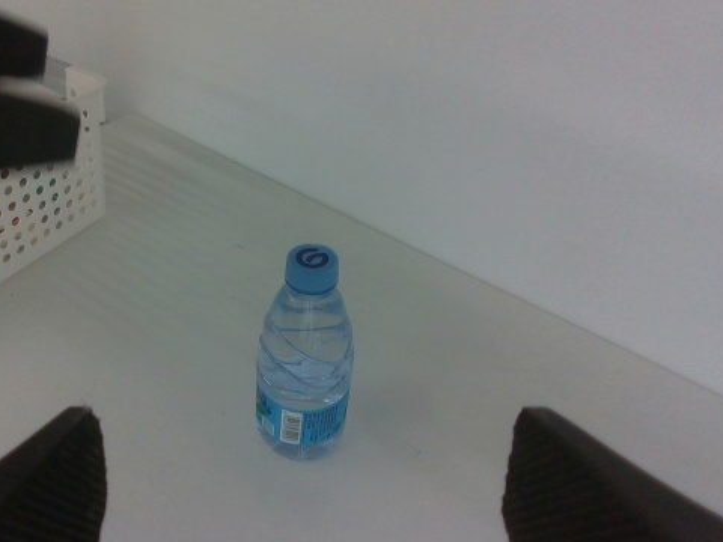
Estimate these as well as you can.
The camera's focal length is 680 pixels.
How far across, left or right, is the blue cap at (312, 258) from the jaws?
right: 1.5 centimetres
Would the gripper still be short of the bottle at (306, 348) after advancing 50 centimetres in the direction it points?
no
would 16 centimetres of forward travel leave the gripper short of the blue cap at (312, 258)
yes
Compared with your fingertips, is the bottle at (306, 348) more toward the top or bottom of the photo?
top
